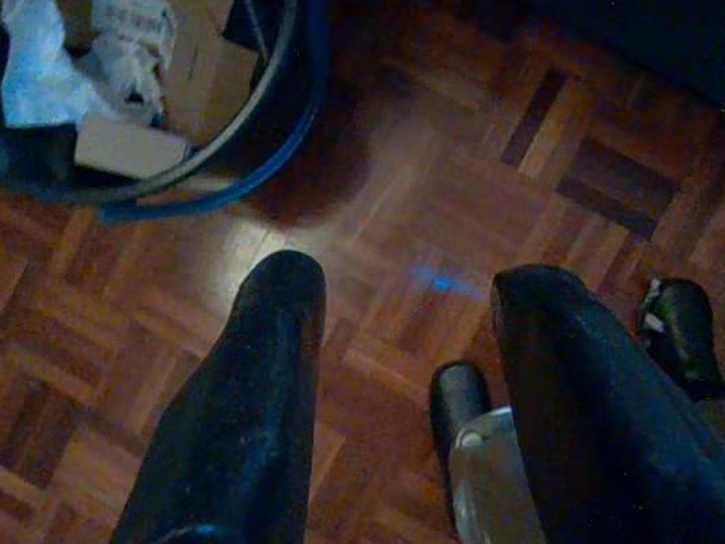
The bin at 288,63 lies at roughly 36.4 centimetres from the camera.
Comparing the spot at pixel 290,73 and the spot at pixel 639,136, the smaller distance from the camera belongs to the spot at pixel 290,73.
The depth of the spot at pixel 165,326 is 64.5 centimetres.
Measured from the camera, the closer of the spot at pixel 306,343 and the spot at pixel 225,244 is the spot at pixel 306,343.
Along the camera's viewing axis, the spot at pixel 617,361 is 6.7 centimetres out.
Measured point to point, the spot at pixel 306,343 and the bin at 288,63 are 32.8 centimetres apart.
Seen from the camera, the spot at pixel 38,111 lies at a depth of 43.0 centimetres.
